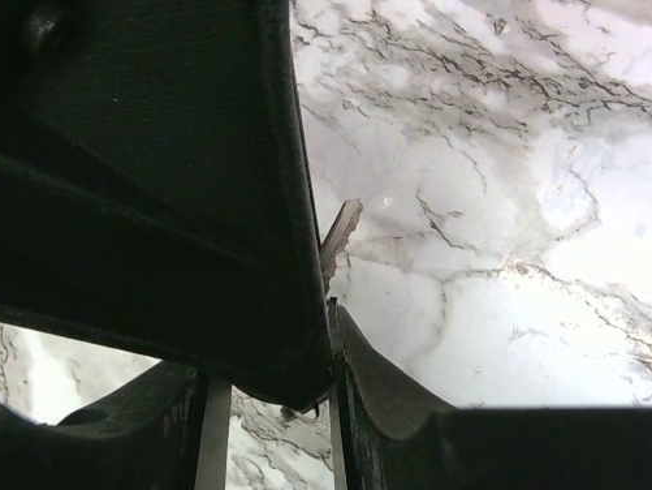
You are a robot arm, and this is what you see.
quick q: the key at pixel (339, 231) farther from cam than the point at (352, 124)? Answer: no
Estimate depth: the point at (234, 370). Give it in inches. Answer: 3.8
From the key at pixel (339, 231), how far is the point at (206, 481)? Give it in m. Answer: 0.085
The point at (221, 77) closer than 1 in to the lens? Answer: no
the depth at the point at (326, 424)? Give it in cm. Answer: 21.5
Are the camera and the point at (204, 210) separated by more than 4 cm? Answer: yes
